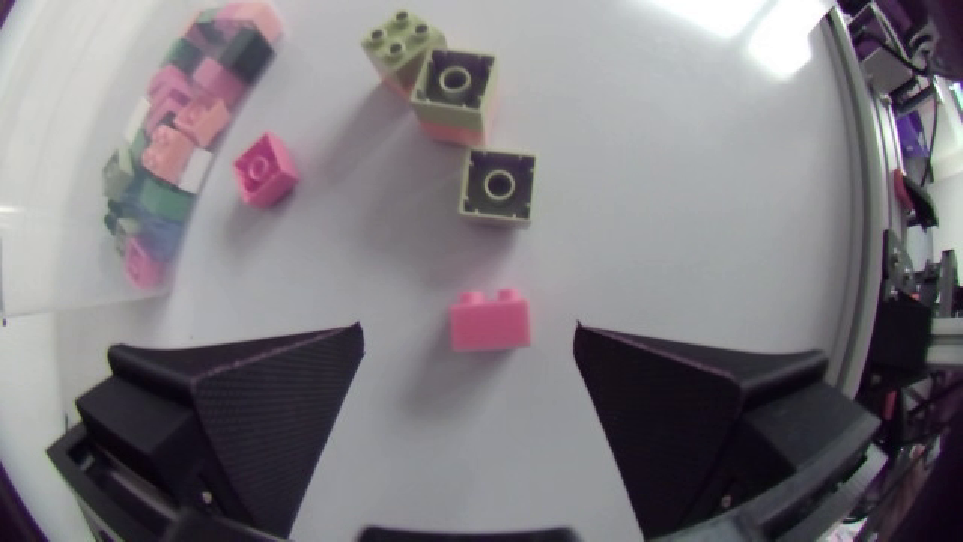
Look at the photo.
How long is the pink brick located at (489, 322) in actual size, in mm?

31 mm.

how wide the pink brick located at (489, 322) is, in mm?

20 mm or so.

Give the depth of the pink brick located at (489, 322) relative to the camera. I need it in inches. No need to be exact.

It's about 5 in away.

